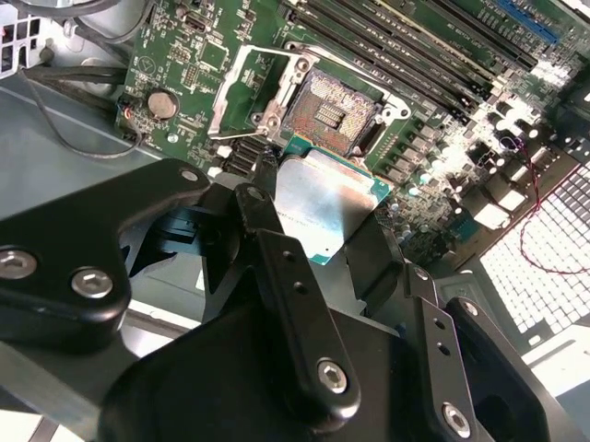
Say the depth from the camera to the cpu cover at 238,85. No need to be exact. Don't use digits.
Two hundred sixty-two millimetres.
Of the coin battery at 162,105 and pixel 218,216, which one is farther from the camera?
The coin battery at 162,105.
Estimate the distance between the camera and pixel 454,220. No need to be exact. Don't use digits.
Three hundred twenty-three millimetres.
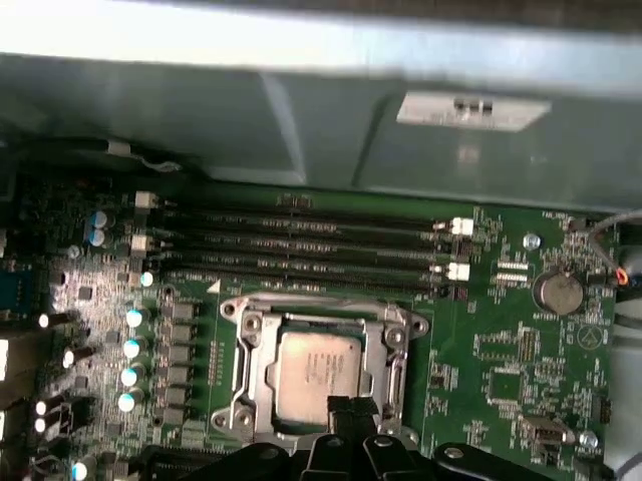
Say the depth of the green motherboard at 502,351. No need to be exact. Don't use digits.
One hundred ninety-five millimetres.
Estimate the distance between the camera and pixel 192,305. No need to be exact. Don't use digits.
One hundred ninety-three millimetres.
